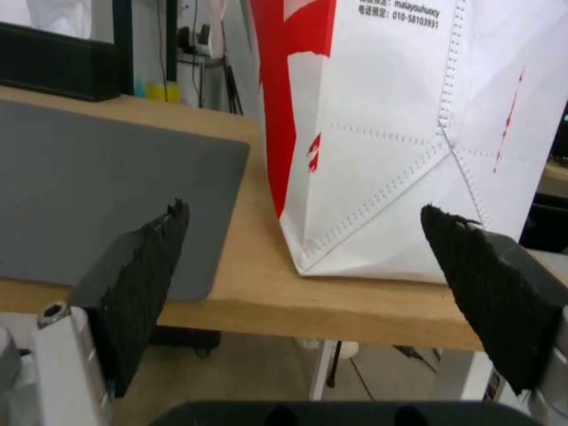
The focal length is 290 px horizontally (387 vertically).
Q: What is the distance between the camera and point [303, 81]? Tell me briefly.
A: Maybe 8.5 inches.
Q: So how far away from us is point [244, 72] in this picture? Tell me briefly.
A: Maybe 104.2 inches.
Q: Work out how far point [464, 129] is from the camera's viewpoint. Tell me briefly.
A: Roughly 8.3 inches.
